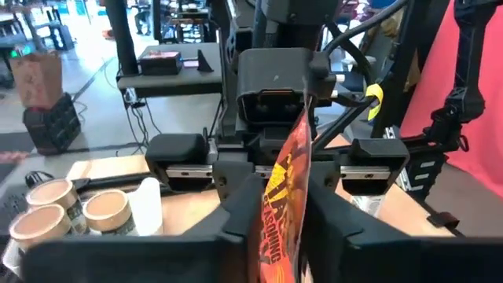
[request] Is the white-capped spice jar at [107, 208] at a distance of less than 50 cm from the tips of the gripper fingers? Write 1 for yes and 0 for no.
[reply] 1
